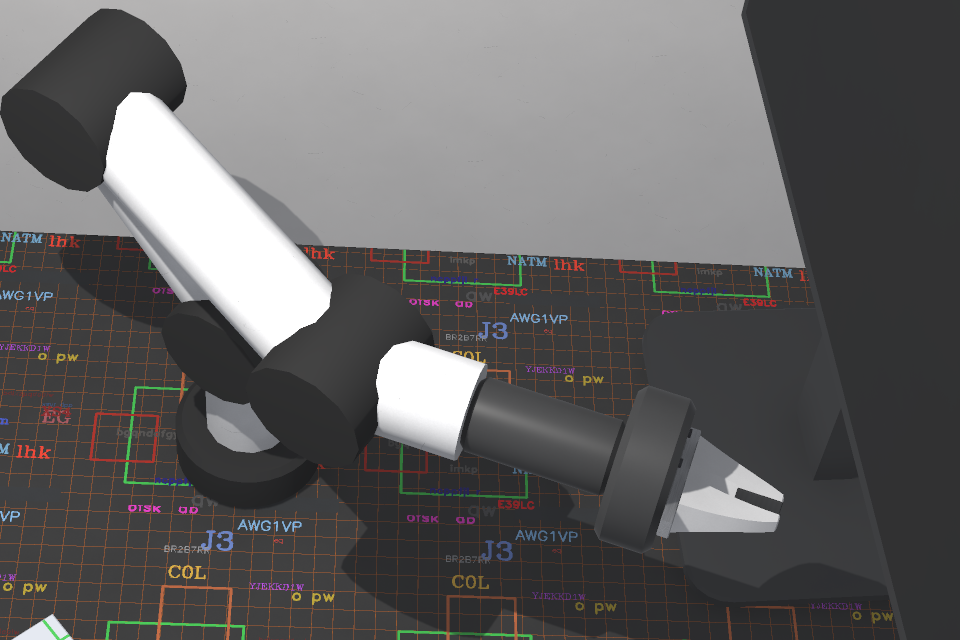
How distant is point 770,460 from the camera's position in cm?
129.0

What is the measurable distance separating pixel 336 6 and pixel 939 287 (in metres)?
0.546

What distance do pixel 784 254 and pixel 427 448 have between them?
0.659 m

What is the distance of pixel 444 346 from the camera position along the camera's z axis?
133.6cm

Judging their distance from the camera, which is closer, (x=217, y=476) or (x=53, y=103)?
(x=53, y=103)

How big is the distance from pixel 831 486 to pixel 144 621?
42.9cm

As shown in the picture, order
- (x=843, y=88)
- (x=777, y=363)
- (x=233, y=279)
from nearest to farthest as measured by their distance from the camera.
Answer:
(x=233, y=279), (x=843, y=88), (x=777, y=363)

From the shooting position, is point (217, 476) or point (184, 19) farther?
point (184, 19)

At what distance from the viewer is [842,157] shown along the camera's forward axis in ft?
3.848

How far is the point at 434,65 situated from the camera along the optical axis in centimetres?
145.8

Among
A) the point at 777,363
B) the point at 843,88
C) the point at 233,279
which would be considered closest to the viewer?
the point at 233,279

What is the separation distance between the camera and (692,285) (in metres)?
1.385

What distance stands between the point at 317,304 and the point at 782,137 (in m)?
0.388

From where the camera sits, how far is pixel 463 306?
1.358m

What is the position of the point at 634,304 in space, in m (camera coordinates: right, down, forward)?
(0.103, -0.010, 1.371)

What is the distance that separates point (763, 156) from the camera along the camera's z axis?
1537 mm

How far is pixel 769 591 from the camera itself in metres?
1.231

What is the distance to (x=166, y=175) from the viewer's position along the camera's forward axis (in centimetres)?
106.1

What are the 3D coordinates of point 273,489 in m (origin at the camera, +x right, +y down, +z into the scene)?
(-0.124, 0.102, 1.234)

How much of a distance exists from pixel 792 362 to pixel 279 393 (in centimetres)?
43.6

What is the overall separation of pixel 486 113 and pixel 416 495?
0.351 metres

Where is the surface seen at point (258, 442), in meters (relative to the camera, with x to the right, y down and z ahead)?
(-0.132, 0.073, 1.224)

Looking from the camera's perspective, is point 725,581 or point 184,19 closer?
point 725,581
